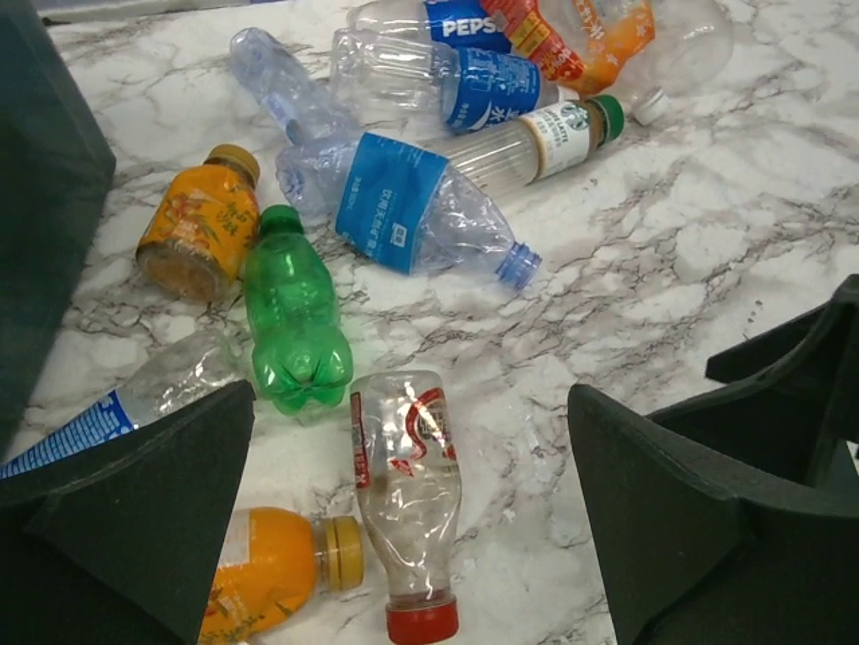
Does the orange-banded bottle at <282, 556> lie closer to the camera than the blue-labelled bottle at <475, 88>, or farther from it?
closer

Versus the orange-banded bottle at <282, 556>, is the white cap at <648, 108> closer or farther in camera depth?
farther

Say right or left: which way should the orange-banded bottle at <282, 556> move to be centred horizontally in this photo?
right

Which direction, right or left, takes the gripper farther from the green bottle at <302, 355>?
right

